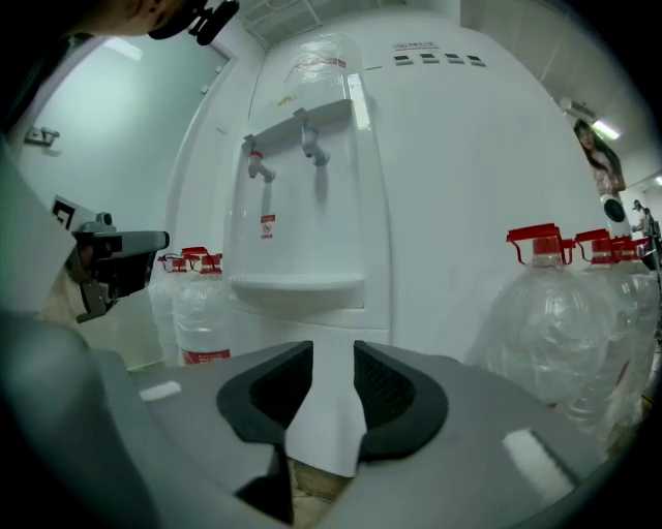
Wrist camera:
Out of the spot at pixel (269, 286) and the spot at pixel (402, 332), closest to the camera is the spot at pixel (269, 286).
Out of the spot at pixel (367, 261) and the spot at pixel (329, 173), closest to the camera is the spot at pixel (367, 261).
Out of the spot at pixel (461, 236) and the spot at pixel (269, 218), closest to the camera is the spot at pixel (269, 218).
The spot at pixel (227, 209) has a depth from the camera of 270 millimeters.
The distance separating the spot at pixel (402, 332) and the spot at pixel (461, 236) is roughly 295 millimeters.
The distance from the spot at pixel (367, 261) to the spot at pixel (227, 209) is 287 millimeters.
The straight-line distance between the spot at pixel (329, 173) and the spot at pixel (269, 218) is 129 millimeters.
